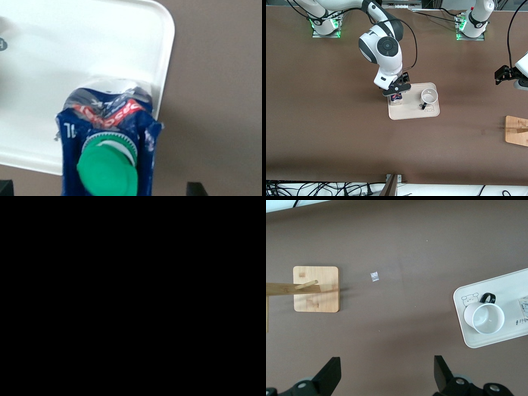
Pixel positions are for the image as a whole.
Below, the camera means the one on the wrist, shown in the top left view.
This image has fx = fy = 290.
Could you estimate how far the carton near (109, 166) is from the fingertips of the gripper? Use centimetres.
Roughly 1.7 cm.

